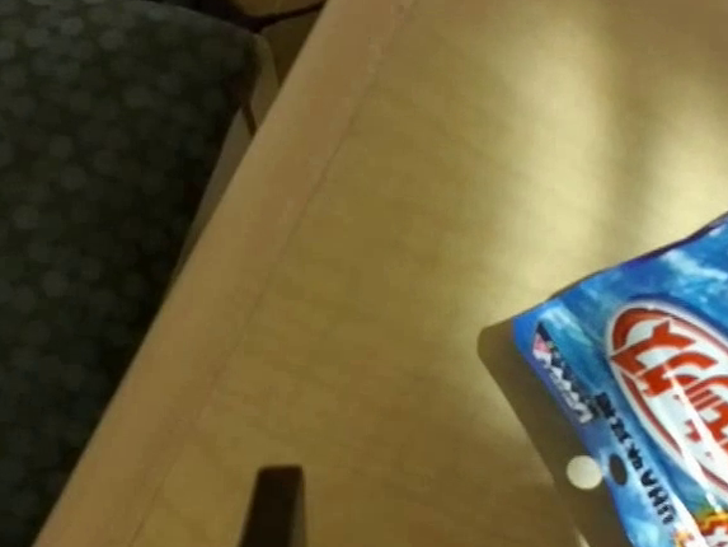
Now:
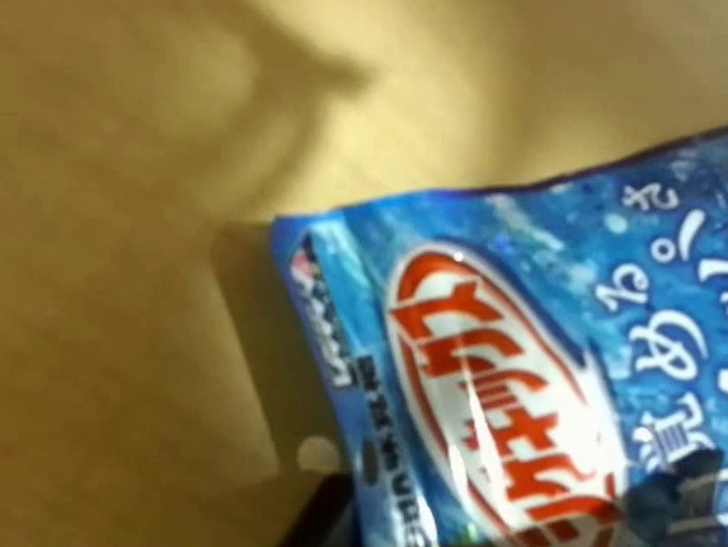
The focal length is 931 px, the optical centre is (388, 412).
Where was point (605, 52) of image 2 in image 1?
out of view
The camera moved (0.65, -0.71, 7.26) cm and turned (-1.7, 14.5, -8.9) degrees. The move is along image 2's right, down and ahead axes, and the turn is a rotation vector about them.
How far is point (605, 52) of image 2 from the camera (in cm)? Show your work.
In image 1: out of view, so can't triangulate
Depth by eye ≈ 18.7 cm
